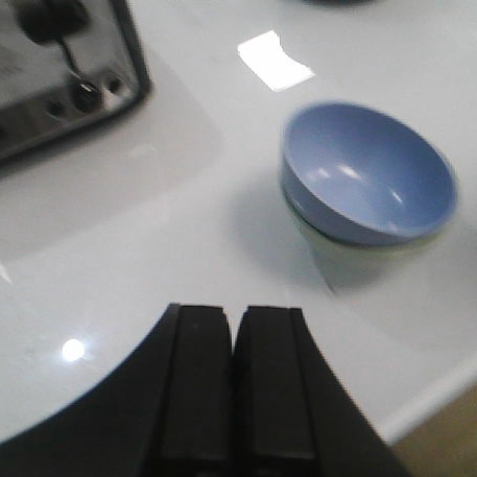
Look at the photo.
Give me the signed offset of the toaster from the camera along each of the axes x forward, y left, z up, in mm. 439, 197, 127
